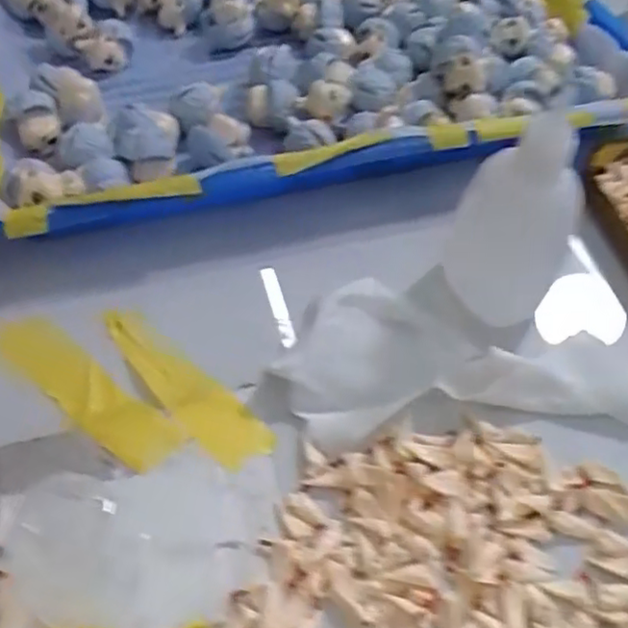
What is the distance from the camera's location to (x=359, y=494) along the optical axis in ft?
0.70

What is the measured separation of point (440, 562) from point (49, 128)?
239 mm

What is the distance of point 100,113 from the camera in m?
0.29

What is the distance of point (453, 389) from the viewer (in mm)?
232

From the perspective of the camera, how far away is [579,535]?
21.2 cm

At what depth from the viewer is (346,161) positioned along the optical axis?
0.27m

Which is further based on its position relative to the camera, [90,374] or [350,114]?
[350,114]

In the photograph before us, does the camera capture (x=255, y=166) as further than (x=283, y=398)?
Yes

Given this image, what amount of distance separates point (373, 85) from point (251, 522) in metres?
0.20

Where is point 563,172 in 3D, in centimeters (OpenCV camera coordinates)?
(7.9, -4.5, 20.9)

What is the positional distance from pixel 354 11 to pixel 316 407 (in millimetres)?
234

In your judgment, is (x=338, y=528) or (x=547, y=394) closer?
(x=338, y=528)

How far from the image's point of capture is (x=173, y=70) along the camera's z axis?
34.2cm

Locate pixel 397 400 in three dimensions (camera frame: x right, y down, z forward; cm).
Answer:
(2.9, 3.0, 23.0)

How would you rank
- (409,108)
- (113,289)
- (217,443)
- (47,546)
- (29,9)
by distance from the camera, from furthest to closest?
1. (29,9)
2. (409,108)
3. (113,289)
4. (217,443)
5. (47,546)

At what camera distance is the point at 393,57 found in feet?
1.07

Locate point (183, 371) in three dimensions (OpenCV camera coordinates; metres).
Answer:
(-0.048, 0.021, 0.240)

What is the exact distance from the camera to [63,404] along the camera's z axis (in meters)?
0.23

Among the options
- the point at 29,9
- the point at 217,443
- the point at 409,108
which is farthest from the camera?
the point at 29,9

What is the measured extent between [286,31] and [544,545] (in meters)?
0.29

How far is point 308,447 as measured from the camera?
222mm

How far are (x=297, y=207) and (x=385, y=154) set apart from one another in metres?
0.04

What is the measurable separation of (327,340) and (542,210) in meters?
0.09
